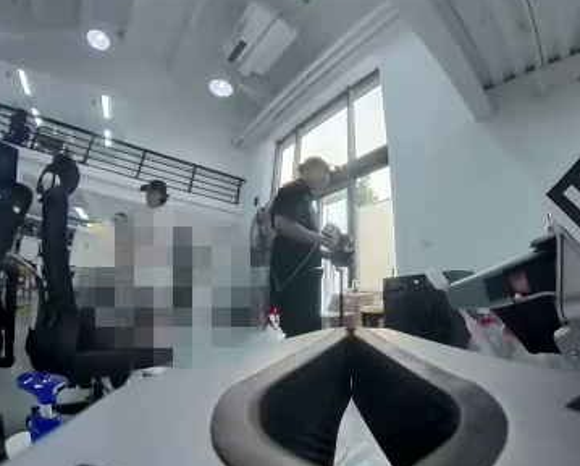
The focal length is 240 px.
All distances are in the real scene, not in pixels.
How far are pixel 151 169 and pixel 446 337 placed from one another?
681.0 cm

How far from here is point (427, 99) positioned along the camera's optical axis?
2.565m

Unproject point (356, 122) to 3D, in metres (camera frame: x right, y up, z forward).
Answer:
(1.191, 2.093, 4.207)

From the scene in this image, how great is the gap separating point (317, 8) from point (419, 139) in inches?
147.06

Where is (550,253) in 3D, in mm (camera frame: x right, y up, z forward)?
(183, -20, 115)

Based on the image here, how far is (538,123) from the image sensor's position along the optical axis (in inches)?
56.32

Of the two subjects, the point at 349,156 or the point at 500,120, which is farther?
the point at 349,156

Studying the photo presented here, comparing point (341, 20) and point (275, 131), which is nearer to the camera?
point (341, 20)

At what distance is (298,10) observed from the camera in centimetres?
392.1

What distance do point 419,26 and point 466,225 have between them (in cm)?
187.6

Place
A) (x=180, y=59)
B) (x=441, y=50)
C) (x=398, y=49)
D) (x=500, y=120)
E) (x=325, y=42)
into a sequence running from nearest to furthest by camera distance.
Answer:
(x=441, y=50)
(x=500, y=120)
(x=398, y=49)
(x=325, y=42)
(x=180, y=59)

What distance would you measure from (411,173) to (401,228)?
69.8 centimetres

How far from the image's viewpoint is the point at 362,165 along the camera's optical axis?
3.771 meters

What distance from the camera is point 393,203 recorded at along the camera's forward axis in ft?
9.297

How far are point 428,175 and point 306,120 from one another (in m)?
4.054

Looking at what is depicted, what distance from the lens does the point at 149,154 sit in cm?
589.7

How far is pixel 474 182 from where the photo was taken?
79.10 inches

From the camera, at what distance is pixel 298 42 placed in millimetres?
4657

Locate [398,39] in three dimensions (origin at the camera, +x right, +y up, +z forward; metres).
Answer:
(1.673, 3.260, 3.110)

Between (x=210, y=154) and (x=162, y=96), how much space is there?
82.00 inches

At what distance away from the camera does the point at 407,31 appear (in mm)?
2931

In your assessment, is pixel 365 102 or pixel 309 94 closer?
pixel 365 102

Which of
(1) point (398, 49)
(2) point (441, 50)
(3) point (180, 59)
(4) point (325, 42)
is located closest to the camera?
(2) point (441, 50)
